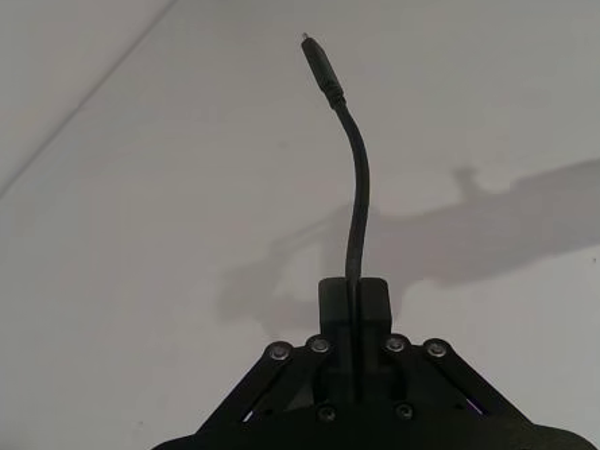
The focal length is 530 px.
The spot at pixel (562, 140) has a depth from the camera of 35.7 cm.
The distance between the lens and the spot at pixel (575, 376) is 24.2 cm.
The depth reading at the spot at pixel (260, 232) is 38.1 cm.
